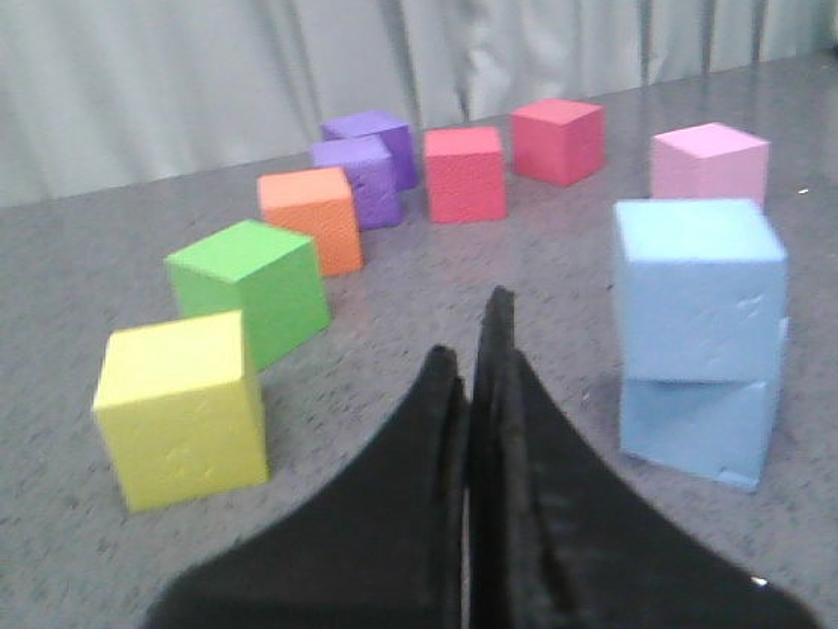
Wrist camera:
Prompt: Which edge should a side-to-side scan start from, left or right, if the pebbled blue block near (698,263) is meant to come after the dented orange cube near (309,202)? Return JSON.
Response: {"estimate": "left"}

Prompt: To tow the dented orange cube near (309,202) over to the pebbled blue block near (698,263), which way should the robot drag it, left or right? Return JSON.
Response: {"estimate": "right"}

Prompt: If this photo were printed mirror-reversed across a two-page spread, which page would the pink cube near (558,135) be on, right or left? Return JSON.
Response: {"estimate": "left"}

Prompt: Reading the picture downward from its upper edge, which comes last, the pink cube near (558,135) or the pebbled blue block near (698,263)? Return JSON.
Response: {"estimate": "the pebbled blue block"}

